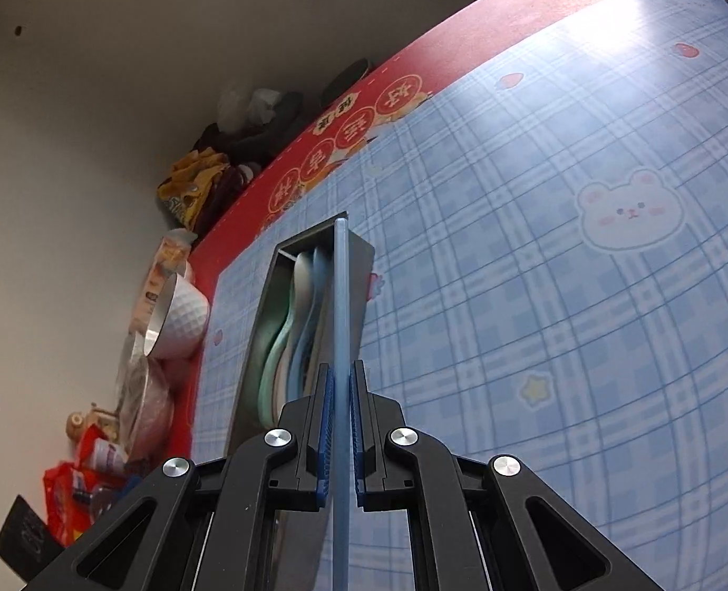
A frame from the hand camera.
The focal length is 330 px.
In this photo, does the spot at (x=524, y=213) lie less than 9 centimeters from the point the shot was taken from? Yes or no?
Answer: No.
